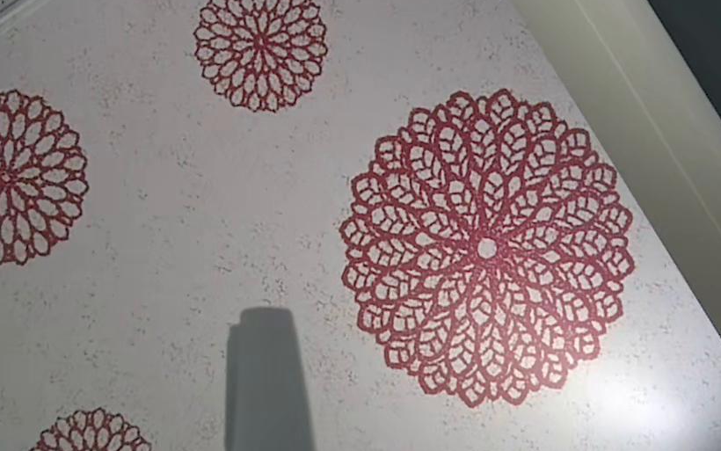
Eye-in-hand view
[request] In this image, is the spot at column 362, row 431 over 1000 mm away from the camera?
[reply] No.
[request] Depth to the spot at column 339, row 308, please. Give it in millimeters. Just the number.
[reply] 773
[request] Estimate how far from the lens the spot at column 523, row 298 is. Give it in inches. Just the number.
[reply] 32.3
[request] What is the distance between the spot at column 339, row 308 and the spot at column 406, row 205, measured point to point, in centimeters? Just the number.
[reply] 15.2
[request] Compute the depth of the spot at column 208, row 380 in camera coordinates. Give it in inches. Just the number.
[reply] 29.3
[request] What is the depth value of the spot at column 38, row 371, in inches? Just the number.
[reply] 27.6
